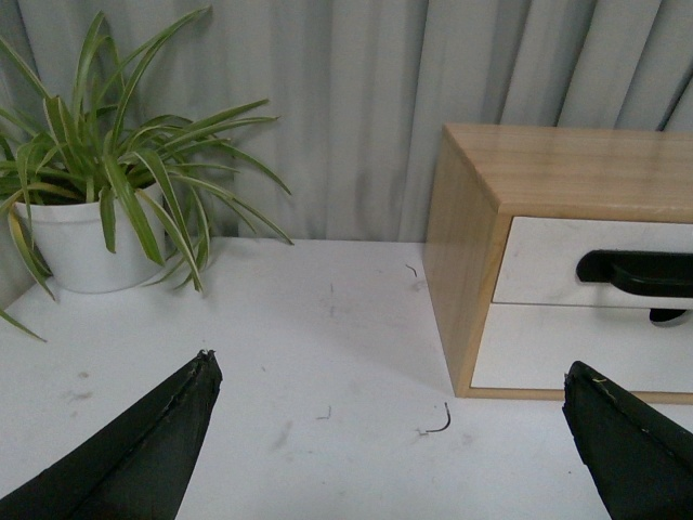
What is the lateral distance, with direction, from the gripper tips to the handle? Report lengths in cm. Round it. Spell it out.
Twenty-two centimetres right.
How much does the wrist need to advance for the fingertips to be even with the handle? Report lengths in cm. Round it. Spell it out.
Twenty-one centimetres.
